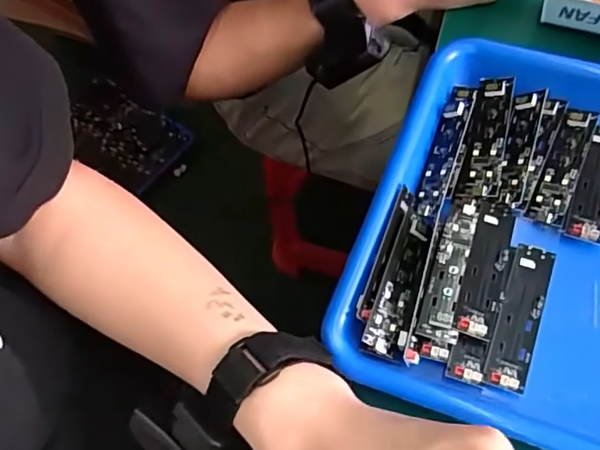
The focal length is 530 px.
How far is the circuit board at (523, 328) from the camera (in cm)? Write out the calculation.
Opposite edges: (535, 247), (500, 389)
Physical size ≈ 8.6 cm
Apparent size = √((535 − 500)² + (389 − 247)²) = 146 px
Depth = focal length × physical size ÷ apparent size = 530 × 8.6 ÷ 146 = 31.2 cm
